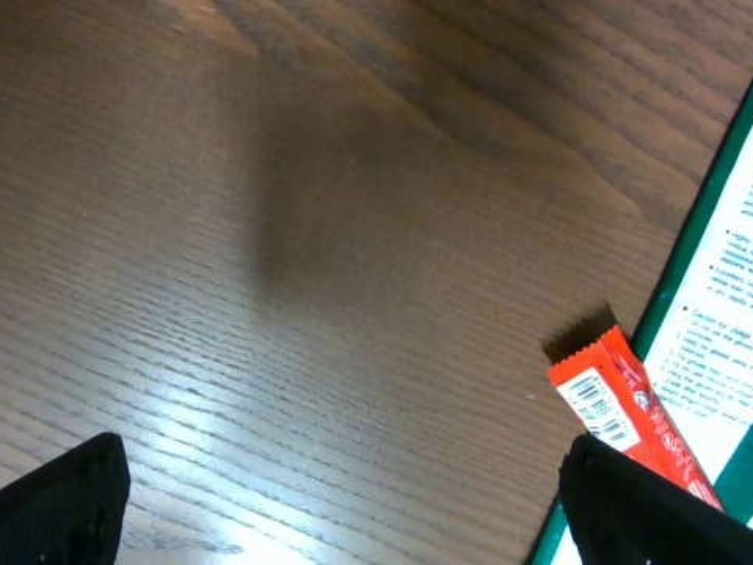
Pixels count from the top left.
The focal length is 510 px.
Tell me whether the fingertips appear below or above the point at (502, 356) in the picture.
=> In the picture, the fingertips are below the point at (502, 356).
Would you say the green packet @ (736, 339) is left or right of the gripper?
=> Easy: right.
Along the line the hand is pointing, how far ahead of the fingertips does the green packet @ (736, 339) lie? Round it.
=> Something like 4 inches.
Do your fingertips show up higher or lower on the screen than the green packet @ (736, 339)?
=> In the photo, the fingertips appear lower than the green packet @ (736, 339).
